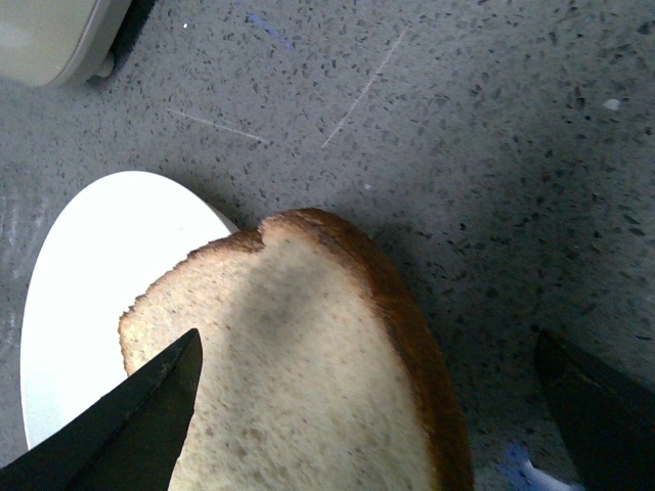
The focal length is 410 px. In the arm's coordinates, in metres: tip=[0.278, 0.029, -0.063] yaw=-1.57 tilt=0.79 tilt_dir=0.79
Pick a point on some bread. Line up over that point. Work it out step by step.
Bread: pixel (325, 393)
Spot straight below the gripper: (359, 341)
Gap right in the picture ≈ -0.003 m
Gap up in the picture ≈ -0.010 m
Picture right, in the arm's axes = (cos(yaw), sin(yaw)) = (cos(-1.57), sin(-1.57)) = (0.001, -1.000)
Picture up, in the arm's axes = (-sin(yaw), cos(yaw)) = (1.000, 0.001)
Move = gap right × picture right + gap up × picture up = -0.003 × (0.001, -1.000) + (-0.010) × (1.000, 0.001) = (-0.010, 0.003) m
New position = tip + move = (0.278, 0.029) + (-0.010, 0.003) = (0.268, 0.032) m
Distance to move = √((-0.010)² + 0.003²) = 0.010 m
Lined up before moving (within 0.02 m)? 0.010 < 0.02, so yes
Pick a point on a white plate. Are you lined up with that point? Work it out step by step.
White plate: pixel (133, 224)
Spot straight below the gripper: (359, 341)
Gap right in the picture ≈ -0.125 m
Gap up in the picture ≈ 0.033 m
Picture right, in the arm's axes = (cos(yaw), sin(yaw)) = (cos(-1.57), sin(-1.57)) = (0.001, -1.000)
Picture up, in the arm's axes = (-sin(yaw), cos(yaw)) = (1.000, 0.001)
Move = gap right × picture right + gap up × picture up = -0.125 × (0.001, -1.000) + 0.033 × (1.000, 0.001) = (0.033, 0.125) m
New position = tip + move = (0.278, 0.029) + (0.033, 0.125) = (0.311, 0.154) m
Distance to move = √(0.033² + 0.125²) = 0.129 m
Lined up (within 0.02 m)? 0.129 ≥ 0.02, so no
